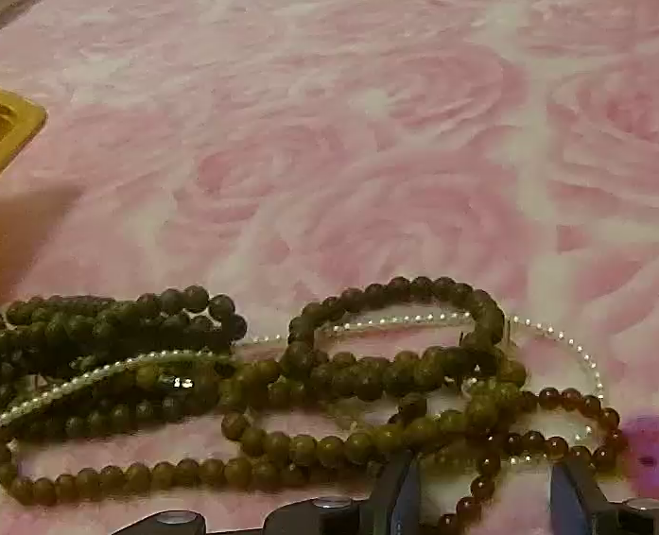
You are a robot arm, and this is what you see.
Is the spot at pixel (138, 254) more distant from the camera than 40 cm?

no

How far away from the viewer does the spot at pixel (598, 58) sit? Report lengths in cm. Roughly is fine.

It's 34 cm away.

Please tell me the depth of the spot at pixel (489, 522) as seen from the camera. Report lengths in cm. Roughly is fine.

Looks like 15 cm.

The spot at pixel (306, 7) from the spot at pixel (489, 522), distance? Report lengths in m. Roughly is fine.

Close to 0.46 m.

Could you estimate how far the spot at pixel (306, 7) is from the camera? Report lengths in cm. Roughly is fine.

It's 53 cm away.

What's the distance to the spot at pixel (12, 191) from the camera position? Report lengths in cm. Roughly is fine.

Approximately 35 cm.

